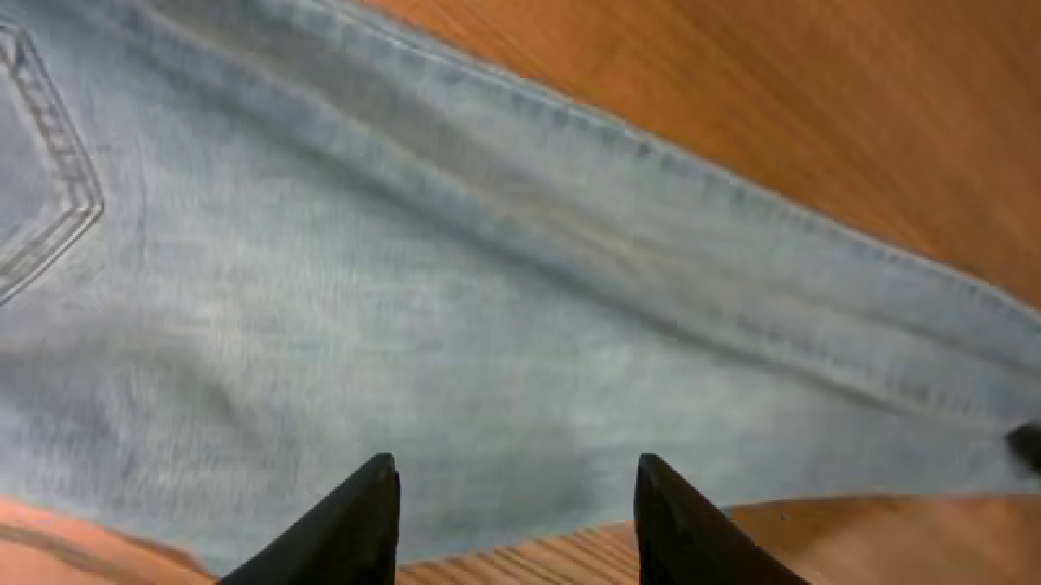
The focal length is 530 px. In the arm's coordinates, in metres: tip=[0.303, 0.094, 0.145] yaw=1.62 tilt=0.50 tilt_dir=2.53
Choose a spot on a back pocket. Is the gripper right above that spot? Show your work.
Back pocket: pixel (41, 181)
Going straight down, the gripper lands at: (410, 344)
Error right in the image: about -0.137 m
Error up in the image: about 0.069 m
Image right, in the arm's axes = (cos(yaw), sin(yaw)) = (cos(1.62), sin(1.62)) = (-0.049, 0.999)
Image up, in the arm's axes = (-sin(yaw), cos(yaw)) = (-0.999, -0.049)
Move = error right * image right + error up * image up = -0.137 * (-0.049, 0.999) + 0.069 * (-0.999, -0.049) = (-0.062, -0.140) m
Goal = tip + move = (0.303, 0.094) + (-0.062, -0.140) = (0.241, -0.046) m
Length of the move = sqrt((-0.062)^2 + (-0.140)^2) = 0.153 m
Lined up (within 0.02 m)? 0.153 >= 0.02, so no
